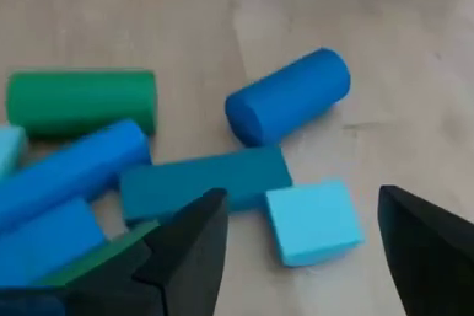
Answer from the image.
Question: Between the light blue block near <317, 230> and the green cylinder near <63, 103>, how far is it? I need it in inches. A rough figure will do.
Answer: 5 in.

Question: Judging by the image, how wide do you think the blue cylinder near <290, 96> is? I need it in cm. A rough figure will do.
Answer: 3 cm.

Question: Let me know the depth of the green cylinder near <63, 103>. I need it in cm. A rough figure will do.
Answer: 17 cm.

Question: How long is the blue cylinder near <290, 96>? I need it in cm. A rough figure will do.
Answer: 7 cm.

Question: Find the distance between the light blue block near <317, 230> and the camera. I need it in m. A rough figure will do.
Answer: 0.16 m.

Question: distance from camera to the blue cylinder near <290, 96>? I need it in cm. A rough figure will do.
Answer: 19 cm.

